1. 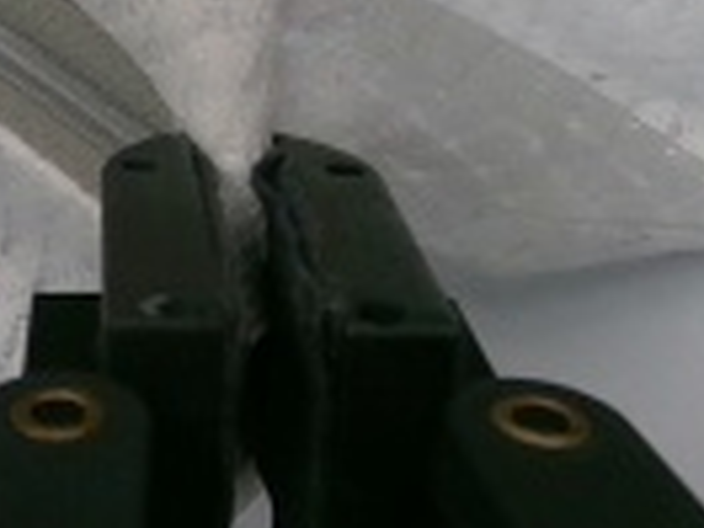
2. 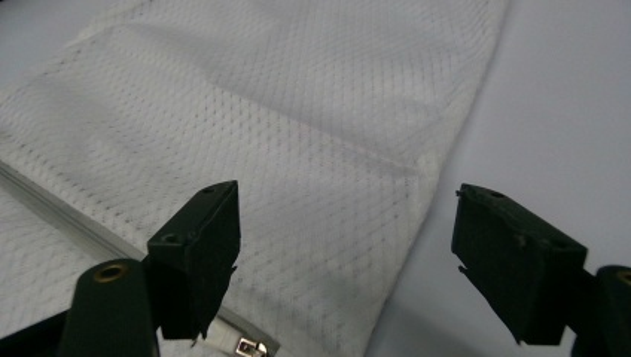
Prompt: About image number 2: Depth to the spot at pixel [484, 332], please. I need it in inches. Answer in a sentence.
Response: The range from the camera to the spot at pixel [484, 332] is 4.9 inches.

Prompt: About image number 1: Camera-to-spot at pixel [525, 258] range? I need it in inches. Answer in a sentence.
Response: The spot at pixel [525, 258] is at a depth of 5.7 inches.

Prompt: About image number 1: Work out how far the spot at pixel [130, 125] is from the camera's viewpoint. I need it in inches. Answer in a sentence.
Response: In camera coordinates, the spot at pixel [130, 125] has a depth of 4.7 inches.

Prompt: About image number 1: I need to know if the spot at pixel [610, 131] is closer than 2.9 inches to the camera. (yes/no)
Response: no

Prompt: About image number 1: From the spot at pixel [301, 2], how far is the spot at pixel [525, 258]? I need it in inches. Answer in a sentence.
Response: Going straight from the spot at pixel [301, 2] to the spot at pixel [525, 258] covers 1.6 inches.

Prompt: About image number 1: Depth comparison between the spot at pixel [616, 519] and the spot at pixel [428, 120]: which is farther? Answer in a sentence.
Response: From the camera's viewpoint, the farther of the spot at pixel [616, 519] and the spot at pixel [428, 120] is the spot at pixel [428, 120].

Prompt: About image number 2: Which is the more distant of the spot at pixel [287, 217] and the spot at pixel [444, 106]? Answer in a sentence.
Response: Of the spot at pixel [287, 217] and the spot at pixel [444, 106], the one with the larger depth is the spot at pixel [444, 106].

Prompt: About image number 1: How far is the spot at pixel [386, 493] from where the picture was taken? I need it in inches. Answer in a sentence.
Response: The camera sees the spot at pixel [386, 493] at a depth of 3.0 inches.

